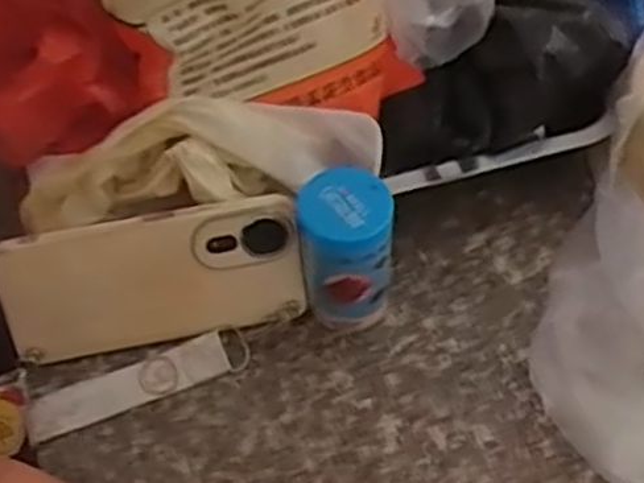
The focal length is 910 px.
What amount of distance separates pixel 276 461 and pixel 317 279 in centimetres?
9.8

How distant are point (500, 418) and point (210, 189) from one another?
197mm

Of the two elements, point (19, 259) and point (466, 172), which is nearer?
point (19, 259)

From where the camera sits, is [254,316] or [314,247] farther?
[254,316]

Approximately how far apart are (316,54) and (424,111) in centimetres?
8.0

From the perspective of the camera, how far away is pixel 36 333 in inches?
19.62

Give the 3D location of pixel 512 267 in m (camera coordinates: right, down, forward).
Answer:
(0.113, 0.015, 0.540)

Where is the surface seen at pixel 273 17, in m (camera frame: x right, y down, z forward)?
(-0.026, -0.121, 0.491)

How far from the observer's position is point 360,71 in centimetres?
51.0

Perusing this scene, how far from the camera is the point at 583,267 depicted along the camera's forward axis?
0.498 meters

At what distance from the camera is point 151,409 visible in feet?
1.620

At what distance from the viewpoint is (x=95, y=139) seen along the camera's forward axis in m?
0.507

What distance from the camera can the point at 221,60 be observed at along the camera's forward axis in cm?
49.7

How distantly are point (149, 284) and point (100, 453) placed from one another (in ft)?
0.307

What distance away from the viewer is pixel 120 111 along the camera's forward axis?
50.6cm

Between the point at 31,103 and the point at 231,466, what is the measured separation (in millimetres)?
229

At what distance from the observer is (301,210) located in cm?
46.4

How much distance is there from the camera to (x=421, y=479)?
465 mm

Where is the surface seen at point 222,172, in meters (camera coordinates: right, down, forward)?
(-0.053, -0.037, 0.484)

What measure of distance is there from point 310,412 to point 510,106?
8.18 inches
